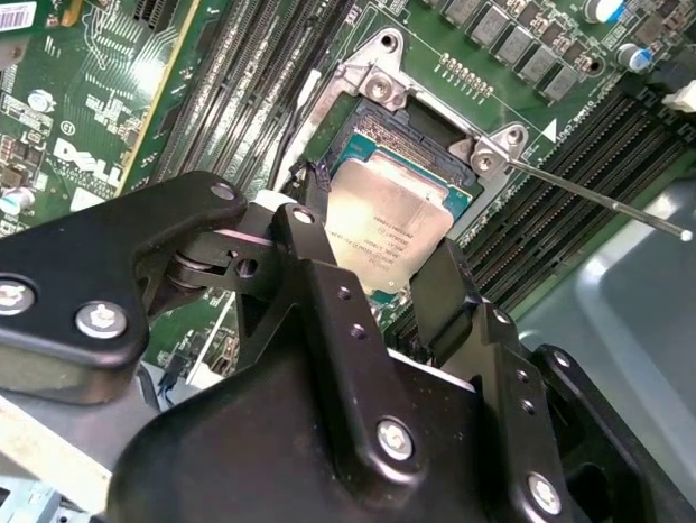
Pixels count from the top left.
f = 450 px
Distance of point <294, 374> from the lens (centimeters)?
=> The camera sees point <294, 374> at a depth of 7.2 centimeters.
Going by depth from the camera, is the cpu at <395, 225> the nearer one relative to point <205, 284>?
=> no
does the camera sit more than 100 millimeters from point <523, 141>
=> yes
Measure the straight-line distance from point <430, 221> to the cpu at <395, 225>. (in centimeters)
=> A string stretched from point <430, 221> to the cpu at <395, 225> would measure 1.2 centimeters.
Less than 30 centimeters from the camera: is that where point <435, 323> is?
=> yes
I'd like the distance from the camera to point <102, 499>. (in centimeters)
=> The range from the camera to point <102, 499> is 5.6 centimeters.
